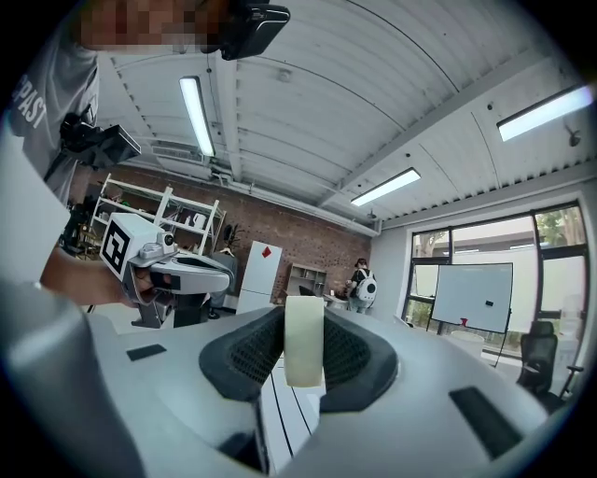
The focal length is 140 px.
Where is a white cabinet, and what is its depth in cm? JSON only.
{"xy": [253, 270], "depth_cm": 229.2}
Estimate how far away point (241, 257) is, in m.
2.83
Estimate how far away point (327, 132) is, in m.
1.47
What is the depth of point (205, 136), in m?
1.35
